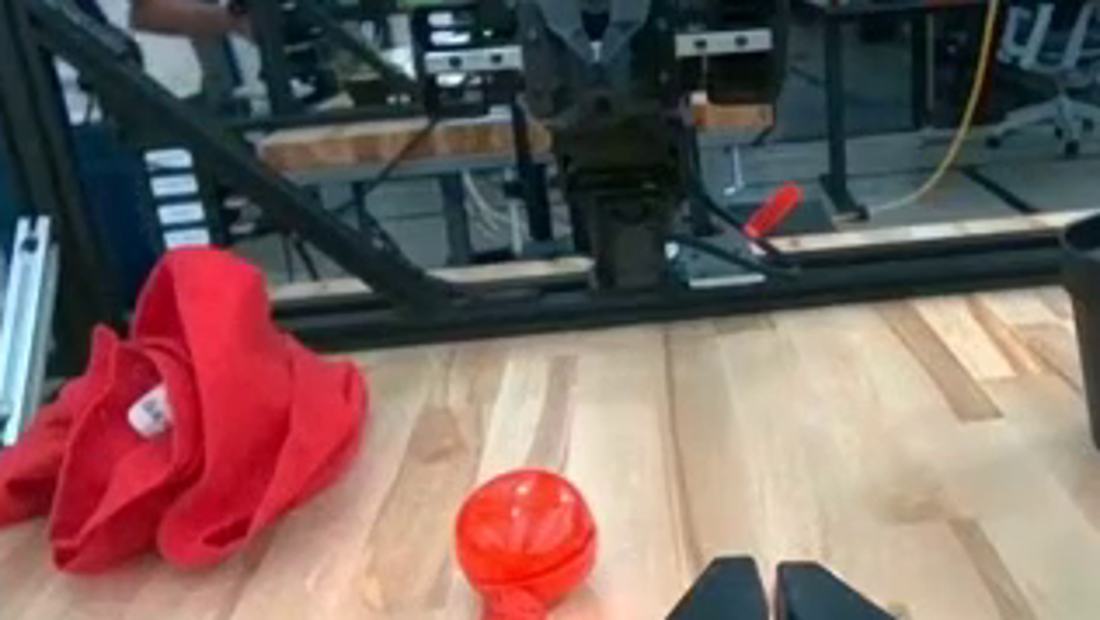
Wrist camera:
[request] distance from camera to the white tag?
[reply] I'd say 49.2cm.
[request] Hey, how wide's the red ball?
[reply] Best guess: 5.3cm.
